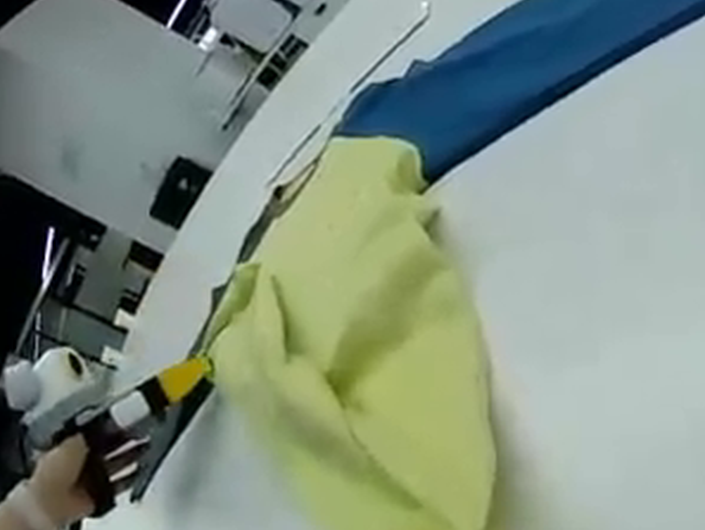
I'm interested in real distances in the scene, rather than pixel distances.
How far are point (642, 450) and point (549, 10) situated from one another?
9.30 inches

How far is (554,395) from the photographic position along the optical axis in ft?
0.43

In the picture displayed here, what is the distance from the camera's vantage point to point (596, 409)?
0.12 meters

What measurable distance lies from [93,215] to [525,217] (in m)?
3.60

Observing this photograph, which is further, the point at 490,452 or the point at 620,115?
the point at 620,115

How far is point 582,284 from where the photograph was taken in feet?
0.46

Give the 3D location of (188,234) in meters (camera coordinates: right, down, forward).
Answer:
(-0.416, -0.082, 1.217)

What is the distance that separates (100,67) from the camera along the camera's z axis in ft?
8.69

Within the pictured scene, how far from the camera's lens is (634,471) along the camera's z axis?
9.8 cm

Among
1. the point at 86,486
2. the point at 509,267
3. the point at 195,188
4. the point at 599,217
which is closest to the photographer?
the point at 599,217

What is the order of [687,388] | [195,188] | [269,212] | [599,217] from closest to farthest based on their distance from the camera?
[687,388]
[599,217]
[269,212]
[195,188]

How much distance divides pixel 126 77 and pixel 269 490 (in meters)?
3.13

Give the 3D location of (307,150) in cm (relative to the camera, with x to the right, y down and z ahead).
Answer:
(-5.1, -12.1, 52.5)

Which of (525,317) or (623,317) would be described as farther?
(525,317)

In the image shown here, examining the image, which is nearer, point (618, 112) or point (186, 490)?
point (618, 112)

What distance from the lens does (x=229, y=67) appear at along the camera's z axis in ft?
8.32

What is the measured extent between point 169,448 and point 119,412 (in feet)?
0.49

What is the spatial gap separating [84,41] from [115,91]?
495mm

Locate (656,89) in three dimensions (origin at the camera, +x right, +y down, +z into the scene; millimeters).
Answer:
(105, -67, 148)

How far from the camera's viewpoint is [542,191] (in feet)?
0.58

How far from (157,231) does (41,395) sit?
3099mm

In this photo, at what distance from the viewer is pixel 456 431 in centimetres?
14.2

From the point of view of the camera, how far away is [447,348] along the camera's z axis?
167 millimetres
